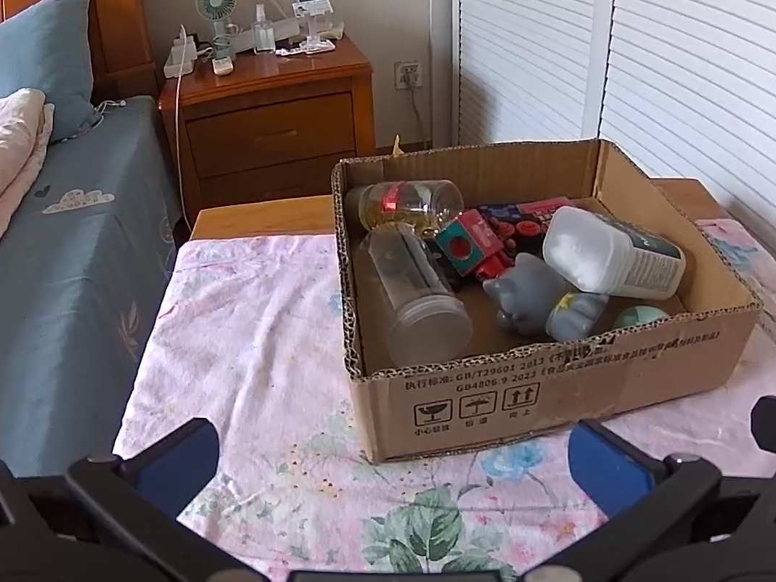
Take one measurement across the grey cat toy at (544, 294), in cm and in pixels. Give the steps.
Actual span ≈ 4.5 cm
Opposite edges: (522, 334), (557, 272)
Apparent span = √((557 - 522)² + (334 - 272)²) = 71 px
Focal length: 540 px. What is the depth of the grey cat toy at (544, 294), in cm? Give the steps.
Depth = focal length · actual span / apparent span = 540 · 4.5 / 71 = 34.2 cm
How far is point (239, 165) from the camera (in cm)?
117.7
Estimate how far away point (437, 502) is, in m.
0.282
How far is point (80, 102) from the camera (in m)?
0.969
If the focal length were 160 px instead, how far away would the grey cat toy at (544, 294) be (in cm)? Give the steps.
Depth = focal length · actual span / apparent span = 160 · 4.5 / 71 = 10.1 cm
